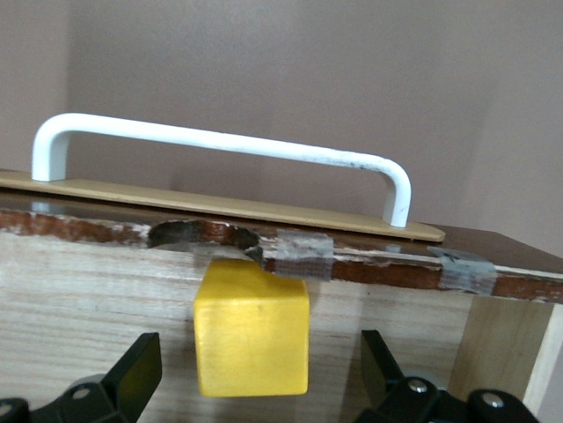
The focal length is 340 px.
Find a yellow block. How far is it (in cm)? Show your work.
Position in the image: (251, 312)
Edge pixels: (195, 327), (308, 327)
Span in the image = 308 − 195 = 113 px
True span ≈ 4.6 cm
Distance = focal length × true span ÷ span in the image = 340 × 4.6 ÷ 113 = 13.8 cm
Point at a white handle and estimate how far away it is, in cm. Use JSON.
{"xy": [54, 134], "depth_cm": 13.7}
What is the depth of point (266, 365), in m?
0.142
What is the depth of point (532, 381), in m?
0.156
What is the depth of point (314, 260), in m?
0.117
